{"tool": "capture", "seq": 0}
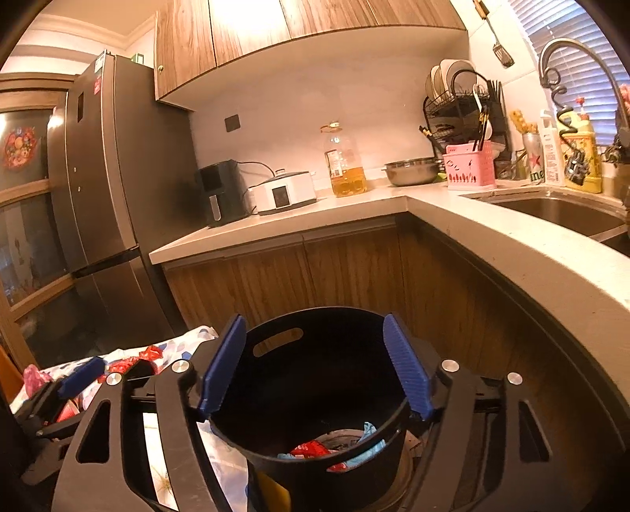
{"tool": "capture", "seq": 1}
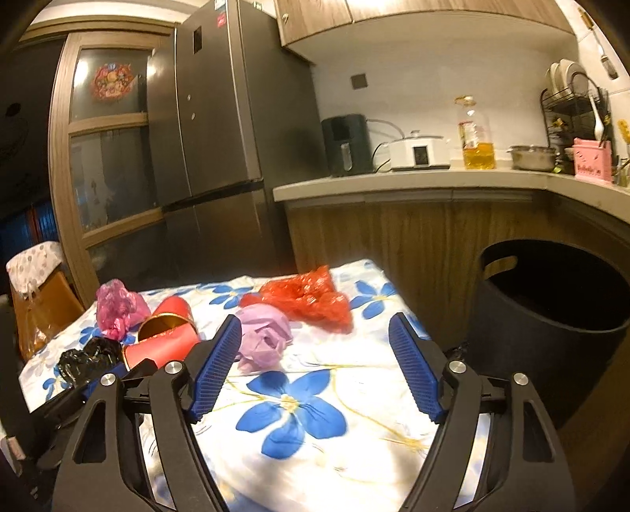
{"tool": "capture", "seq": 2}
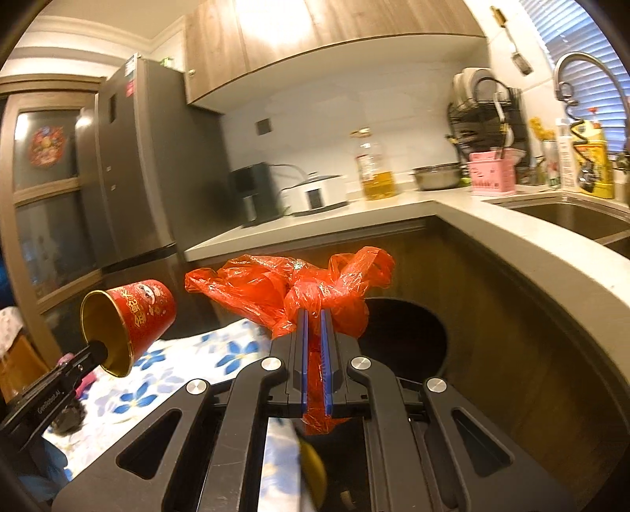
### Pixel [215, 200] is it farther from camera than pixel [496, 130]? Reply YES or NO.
YES.

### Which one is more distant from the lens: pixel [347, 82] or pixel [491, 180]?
Pixel [347, 82].

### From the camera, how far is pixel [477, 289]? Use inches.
Approximately 19.0 inches.

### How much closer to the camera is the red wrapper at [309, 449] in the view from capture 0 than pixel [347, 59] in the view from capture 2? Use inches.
24.1 inches.

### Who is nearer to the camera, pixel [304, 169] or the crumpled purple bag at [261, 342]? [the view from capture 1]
The crumpled purple bag at [261, 342].

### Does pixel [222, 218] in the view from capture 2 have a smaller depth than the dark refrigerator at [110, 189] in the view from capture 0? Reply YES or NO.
NO.

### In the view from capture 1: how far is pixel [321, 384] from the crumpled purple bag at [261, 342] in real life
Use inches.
Approximately 2.7 inches.

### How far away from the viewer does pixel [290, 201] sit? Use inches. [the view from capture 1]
Approximately 36.3 inches.

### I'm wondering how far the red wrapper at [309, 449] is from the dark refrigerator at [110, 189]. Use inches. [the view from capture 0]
Approximately 39.6 inches.

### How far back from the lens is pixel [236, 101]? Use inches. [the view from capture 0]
Approximately 45.1 inches.

